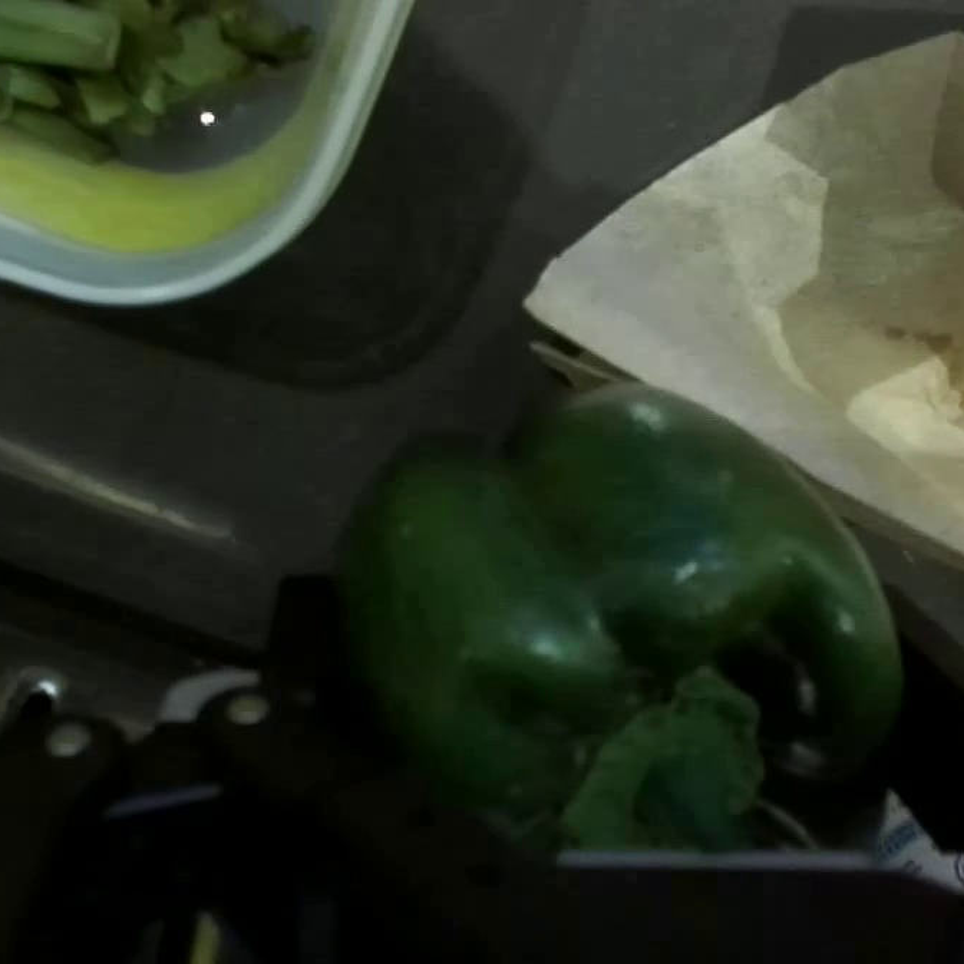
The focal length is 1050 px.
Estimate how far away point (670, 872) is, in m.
0.096
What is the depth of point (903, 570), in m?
0.250
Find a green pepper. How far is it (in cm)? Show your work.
Location: (611, 574)
Edge pixels: (377, 708), (862, 557)
Size in the image = sqrt((862 - 377)^2 + (708 - 557)^2) = 508 px
Real size ≈ 6.3 cm
Distance from the camera = focal length * real size / size in the image = 1050 * 6.3 / 508 = 13.0 cm
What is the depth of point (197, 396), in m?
0.226
